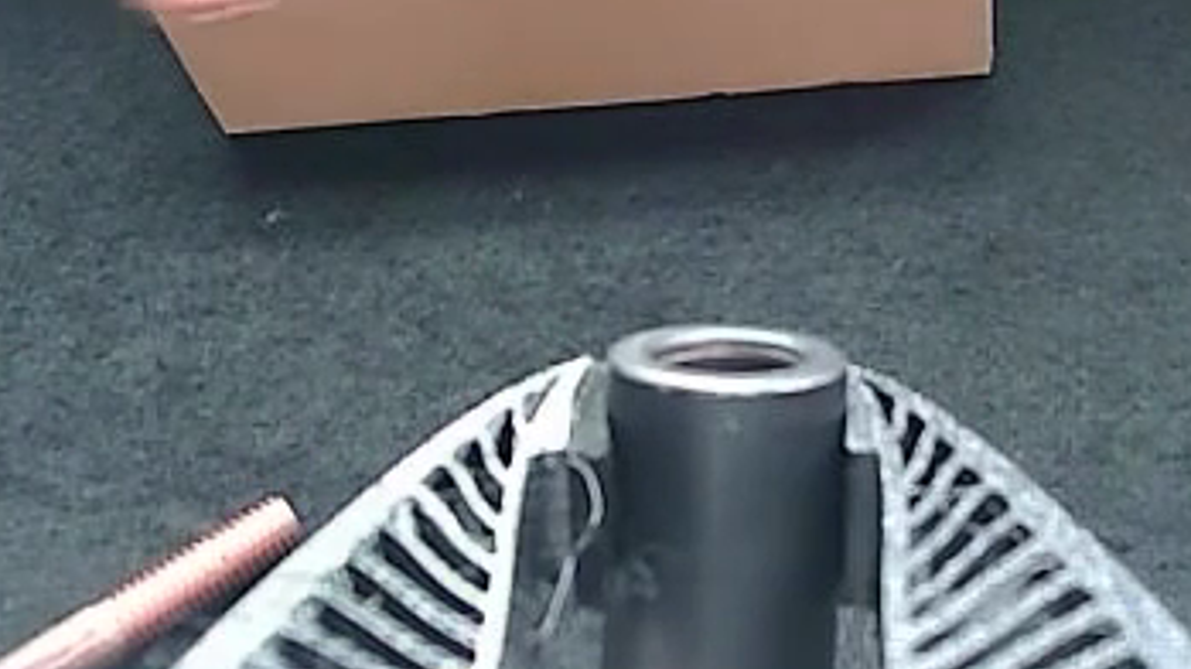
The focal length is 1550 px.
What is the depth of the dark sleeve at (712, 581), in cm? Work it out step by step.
Actual span ≈ 1.8 cm
Edges: (606, 580), (841, 584)
Apparent span = sqrt((841 - 606)^2 + (584 - 580)^2) = 235 px
Distance = focal length * actual span / apparent span = 1550 * 1.8 / 235 = 11.9 cm
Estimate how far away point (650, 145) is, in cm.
30.5
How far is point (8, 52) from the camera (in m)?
0.349
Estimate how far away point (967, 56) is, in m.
0.292
